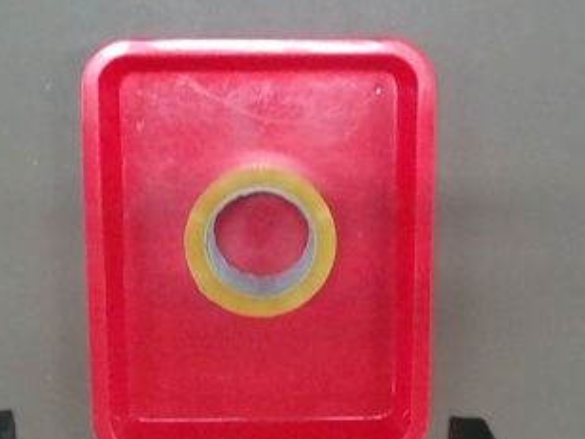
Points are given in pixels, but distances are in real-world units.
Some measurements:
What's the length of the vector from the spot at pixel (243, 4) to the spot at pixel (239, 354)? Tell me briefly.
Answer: Best guess: 280mm.
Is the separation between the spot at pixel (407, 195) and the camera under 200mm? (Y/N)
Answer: N
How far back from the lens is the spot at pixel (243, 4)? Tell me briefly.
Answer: 557mm or so.
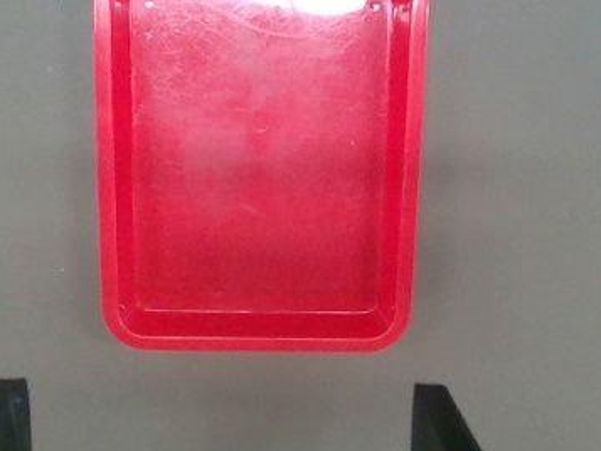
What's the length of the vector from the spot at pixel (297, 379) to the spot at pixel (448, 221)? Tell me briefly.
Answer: Best guess: 200mm.
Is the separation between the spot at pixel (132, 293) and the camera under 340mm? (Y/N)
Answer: N
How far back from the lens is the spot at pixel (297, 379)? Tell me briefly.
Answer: 616mm or so.
